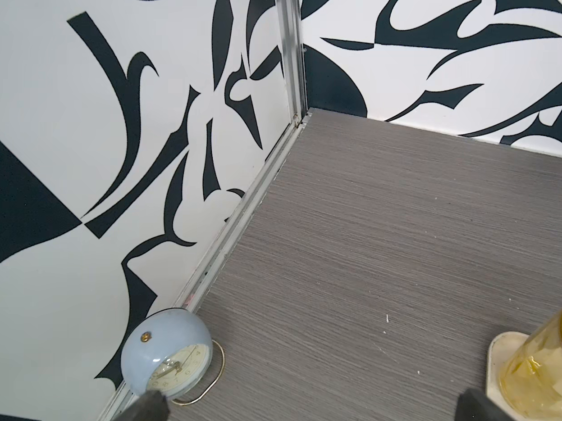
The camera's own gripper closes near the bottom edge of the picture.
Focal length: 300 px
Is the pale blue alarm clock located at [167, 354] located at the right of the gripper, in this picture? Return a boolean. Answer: false
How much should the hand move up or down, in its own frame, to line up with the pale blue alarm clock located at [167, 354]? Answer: down: 5.4 inches
